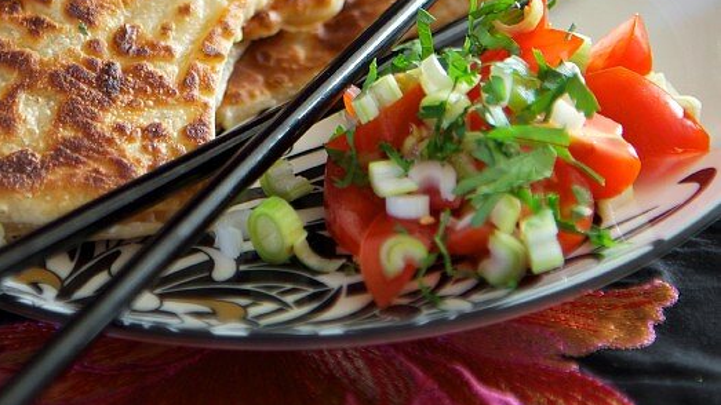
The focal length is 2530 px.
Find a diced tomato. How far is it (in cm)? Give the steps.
Pixel: (648, 115)
Endpoints: (589, 70), (699, 153)
Span in the image = sqrt((699 - 589)**2 + (153 - 70)**2) = 138 px
Actual span ~ 3.5 cm
Distance = focal length * actual span / span in the image = 2530 * 3.5 / 138 = 64.2 cm
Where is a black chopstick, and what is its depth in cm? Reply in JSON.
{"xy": [86, 219], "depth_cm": 62.1}
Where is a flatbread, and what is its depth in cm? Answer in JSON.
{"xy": [39, 66], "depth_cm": 67.4}
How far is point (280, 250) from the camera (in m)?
0.644
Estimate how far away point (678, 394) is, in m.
0.634
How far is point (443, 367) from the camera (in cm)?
63.9
